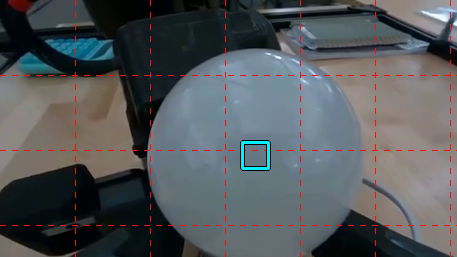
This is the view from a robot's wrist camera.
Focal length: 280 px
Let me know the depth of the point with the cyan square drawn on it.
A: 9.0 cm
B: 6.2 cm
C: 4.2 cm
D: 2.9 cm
B
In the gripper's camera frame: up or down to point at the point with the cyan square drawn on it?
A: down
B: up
B
